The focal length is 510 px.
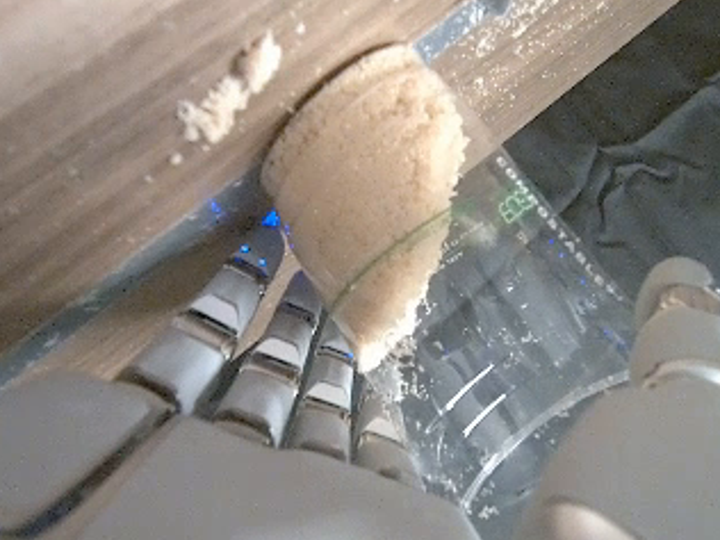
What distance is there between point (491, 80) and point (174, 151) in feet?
0.609

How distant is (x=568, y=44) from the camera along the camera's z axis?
0.315 metres

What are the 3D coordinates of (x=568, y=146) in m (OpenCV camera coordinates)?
(0.188, -0.100, 0.461)

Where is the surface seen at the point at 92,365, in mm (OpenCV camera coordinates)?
(-99, 34, 191)

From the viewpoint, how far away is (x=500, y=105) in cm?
32.1

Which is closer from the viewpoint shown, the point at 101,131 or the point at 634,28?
the point at 101,131

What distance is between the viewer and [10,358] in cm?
14.3

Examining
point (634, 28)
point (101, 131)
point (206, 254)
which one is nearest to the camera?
point (101, 131)

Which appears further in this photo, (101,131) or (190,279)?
(190,279)

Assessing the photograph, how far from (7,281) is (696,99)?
0.561m

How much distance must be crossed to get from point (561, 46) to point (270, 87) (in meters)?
0.242

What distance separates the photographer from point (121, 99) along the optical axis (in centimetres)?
9.4

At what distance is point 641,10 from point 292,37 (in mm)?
371

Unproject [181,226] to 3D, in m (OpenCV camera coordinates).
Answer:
(-0.051, -0.011, 0.150)

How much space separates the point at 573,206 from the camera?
0.461 m

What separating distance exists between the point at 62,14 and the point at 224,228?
100 millimetres

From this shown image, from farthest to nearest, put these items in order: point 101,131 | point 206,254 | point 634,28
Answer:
point 634,28, point 206,254, point 101,131

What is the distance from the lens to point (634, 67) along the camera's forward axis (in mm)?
488

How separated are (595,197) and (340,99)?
0.408 m

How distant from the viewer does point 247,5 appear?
0.097 metres

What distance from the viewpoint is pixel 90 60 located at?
0.084m

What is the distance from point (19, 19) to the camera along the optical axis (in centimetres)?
7.1
